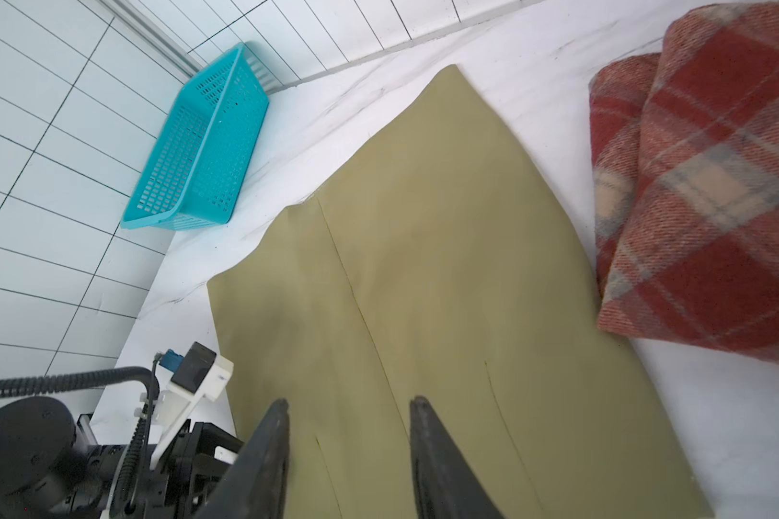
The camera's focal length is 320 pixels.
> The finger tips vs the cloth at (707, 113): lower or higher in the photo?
lower
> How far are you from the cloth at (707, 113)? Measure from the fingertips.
0.282 m
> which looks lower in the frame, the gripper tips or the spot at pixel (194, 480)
the spot at pixel (194, 480)
